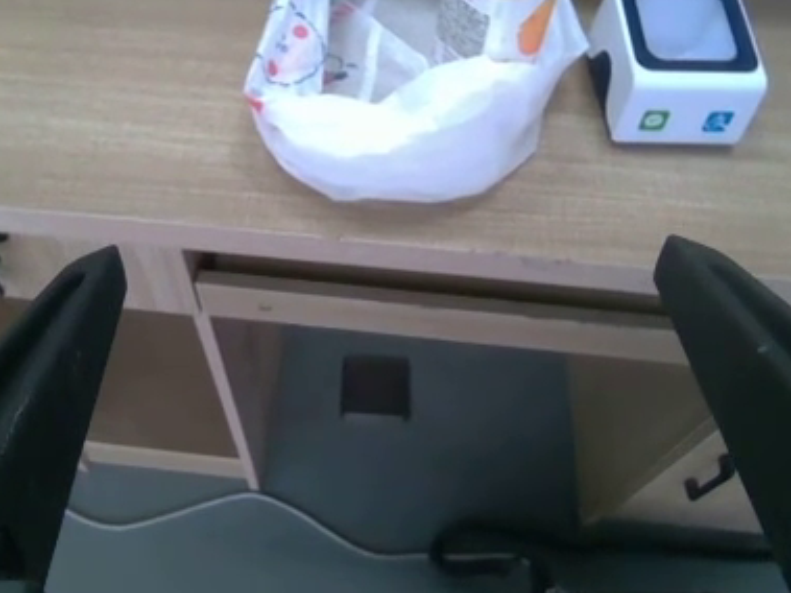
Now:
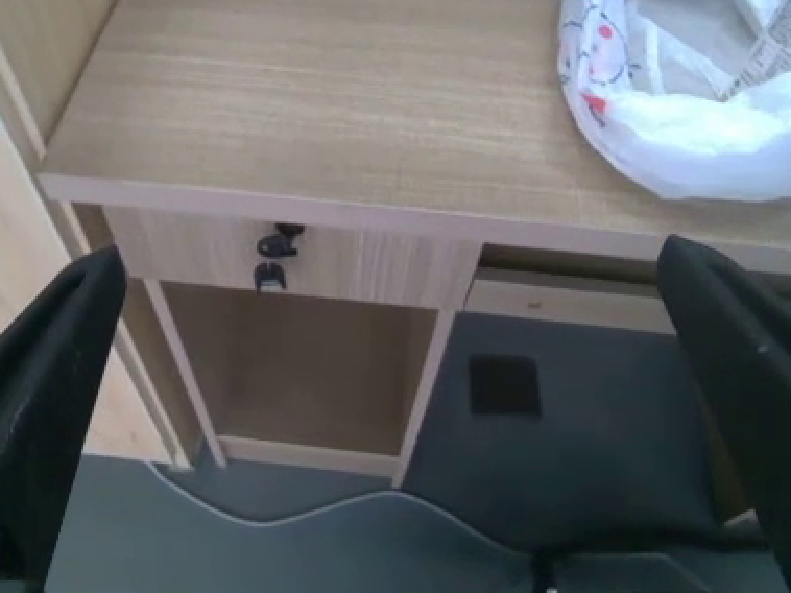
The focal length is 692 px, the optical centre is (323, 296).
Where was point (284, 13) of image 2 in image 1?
[17, 19]
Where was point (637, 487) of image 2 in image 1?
[500, 488]
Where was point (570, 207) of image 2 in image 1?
[240, 210]
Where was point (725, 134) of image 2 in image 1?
[364, 135]
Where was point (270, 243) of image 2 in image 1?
out of view
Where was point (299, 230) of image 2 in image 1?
[3, 237]
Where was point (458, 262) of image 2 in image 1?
[167, 266]
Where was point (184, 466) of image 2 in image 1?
hidden
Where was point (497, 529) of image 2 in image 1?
[355, 531]
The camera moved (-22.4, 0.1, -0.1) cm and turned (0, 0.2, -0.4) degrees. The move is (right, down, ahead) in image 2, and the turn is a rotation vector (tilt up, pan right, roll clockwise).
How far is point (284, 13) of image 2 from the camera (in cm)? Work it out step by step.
In image 1: (17, 19)
Lens distortion: small
Corrected for the turn = (17, 19) rotated by (0, -0.2, 0.4) degrees = (16, 16)
Shift in x = 16 - 284 = -268 px
Pixels from centre = 16 - 323 = -307 px
Depth = (focal length * move right - pixels from centre * move ahead) / shift = (692 * (-22.4) - (-307) * (-0.1)) / (-268) = (-15500.8 - 30.7) / (-268) = -15531.5 / (-268) = 58.0 cm
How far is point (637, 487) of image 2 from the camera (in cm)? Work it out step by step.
In image 1: (500, 488)
Lens distortion: small
Corrected for the turn = (500, 488) rotated by (0, -0.2, 0.4) degrees = (496, 489)
Shift in x = 496 - 637 = -141 px
Pixels from centre = 496 - 323 = 173 px
Depth = (focal length * move right - pixels from centre * move ahead) / shift = (692 * (-22.4) - 173 * (-0.1)) / (-141) = (-15500.8 - (-17.3)) / (-141) = -15483.5 / (-141) = 109.8 cm
